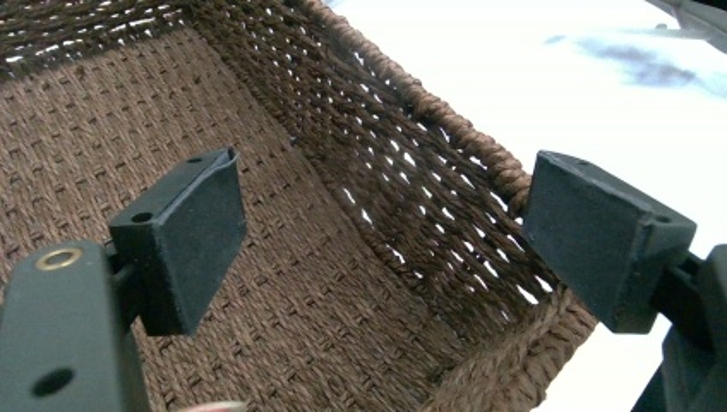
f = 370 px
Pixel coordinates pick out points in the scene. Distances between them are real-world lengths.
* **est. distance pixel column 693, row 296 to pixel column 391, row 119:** 125 mm
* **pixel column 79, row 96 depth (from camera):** 275 mm
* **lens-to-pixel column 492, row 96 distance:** 342 mm
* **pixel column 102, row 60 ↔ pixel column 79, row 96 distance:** 43 mm
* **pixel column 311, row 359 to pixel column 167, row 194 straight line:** 143 mm
